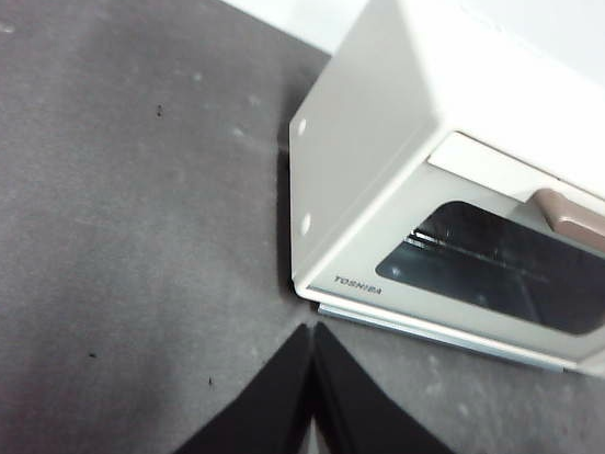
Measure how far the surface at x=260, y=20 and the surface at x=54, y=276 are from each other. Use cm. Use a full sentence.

The actual distance between the surface at x=260, y=20 and the surface at x=54, y=276 is close to 50.1 centimetres.

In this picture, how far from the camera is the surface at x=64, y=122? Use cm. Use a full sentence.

The scene depth at the surface at x=64, y=122 is 40.2 centimetres.

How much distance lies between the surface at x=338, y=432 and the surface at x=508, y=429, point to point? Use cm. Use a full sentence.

The surface at x=338, y=432 and the surface at x=508, y=429 sit about 41.6 centimetres from each other.

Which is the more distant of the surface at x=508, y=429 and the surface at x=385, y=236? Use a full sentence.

Looking at the surface at x=508, y=429 and the surface at x=385, y=236, the one further back is the surface at x=508, y=429.

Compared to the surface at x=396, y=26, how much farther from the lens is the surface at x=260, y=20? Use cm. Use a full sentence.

With the surface at x=396, y=26 set to zero depth, the surface at x=260, y=20 sits at 34.9 centimetres.

